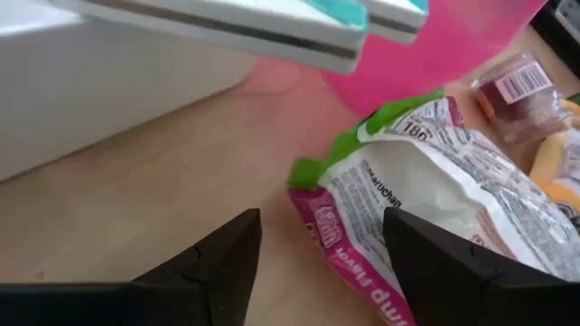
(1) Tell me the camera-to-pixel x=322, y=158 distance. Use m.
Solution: 0.138 m
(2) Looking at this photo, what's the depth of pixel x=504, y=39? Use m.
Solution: 0.112 m
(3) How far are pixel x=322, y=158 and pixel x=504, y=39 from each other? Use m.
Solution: 0.085 m
